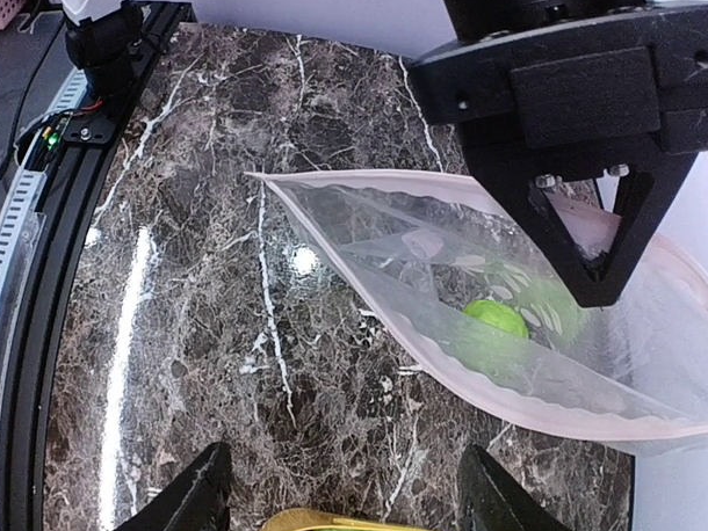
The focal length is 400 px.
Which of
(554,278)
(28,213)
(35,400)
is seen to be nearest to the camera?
(554,278)

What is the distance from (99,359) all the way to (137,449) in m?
0.092

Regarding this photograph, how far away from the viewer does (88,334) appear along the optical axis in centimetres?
32.2

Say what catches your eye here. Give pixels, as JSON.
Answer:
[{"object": "bag", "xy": [367, 233]}]

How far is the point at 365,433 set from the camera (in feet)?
1.176

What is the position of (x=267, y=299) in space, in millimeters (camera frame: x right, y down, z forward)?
(-85, 34, 382)

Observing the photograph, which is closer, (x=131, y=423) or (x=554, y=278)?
(x=554, y=278)

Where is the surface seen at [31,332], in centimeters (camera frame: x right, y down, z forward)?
(-32.2, 6.8, 30.4)

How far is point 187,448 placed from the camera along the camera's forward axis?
1.026 feet

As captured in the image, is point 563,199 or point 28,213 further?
point 28,213

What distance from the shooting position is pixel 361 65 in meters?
0.539

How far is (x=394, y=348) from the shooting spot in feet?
1.304

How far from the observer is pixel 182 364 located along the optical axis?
339 mm

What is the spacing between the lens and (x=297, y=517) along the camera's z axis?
261 mm

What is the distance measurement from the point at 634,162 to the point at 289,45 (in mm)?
557

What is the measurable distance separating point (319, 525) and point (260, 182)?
0.342 metres

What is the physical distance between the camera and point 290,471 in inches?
12.95

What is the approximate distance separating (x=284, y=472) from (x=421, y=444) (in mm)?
137
